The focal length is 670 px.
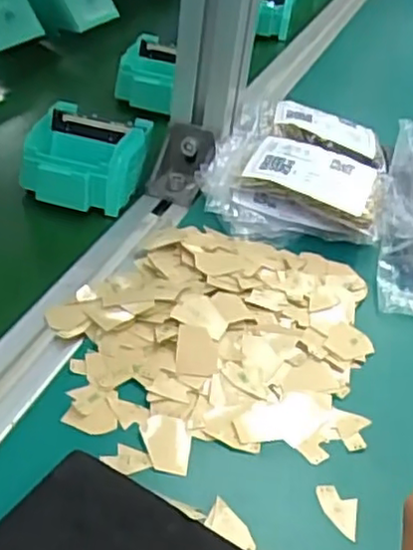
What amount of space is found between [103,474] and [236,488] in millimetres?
58

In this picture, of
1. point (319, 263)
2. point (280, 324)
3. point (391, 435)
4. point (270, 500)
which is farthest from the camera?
point (319, 263)

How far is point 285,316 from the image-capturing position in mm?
374

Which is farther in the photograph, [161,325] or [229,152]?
[229,152]

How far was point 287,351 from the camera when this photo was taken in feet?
1.163

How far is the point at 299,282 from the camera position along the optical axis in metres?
0.403

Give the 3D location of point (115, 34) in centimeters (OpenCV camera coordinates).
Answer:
(-9.5, -24.8, 71.7)

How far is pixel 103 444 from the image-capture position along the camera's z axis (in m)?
0.293

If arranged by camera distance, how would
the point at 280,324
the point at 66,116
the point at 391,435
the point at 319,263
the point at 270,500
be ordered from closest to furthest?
the point at 270,500 < the point at 391,435 < the point at 280,324 < the point at 319,263 < the point at 66,116

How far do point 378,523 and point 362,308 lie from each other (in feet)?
0.477

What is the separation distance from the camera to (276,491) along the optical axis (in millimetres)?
288

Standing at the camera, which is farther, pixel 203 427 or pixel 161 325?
pixel 161 325

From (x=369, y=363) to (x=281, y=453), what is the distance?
8.7cm

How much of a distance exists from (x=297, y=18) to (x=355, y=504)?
81.8 cm

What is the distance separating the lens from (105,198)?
1.458 ft

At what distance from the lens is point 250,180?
17.29 inches

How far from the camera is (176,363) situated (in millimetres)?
334

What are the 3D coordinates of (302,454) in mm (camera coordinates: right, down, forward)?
(44, 83, 306)

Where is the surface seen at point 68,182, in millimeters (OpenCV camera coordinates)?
(-89, -59, 436)

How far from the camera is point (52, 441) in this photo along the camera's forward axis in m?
0.289

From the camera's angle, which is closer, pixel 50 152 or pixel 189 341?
pixel 189 341

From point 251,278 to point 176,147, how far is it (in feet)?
0.434

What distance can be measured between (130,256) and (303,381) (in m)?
0.132
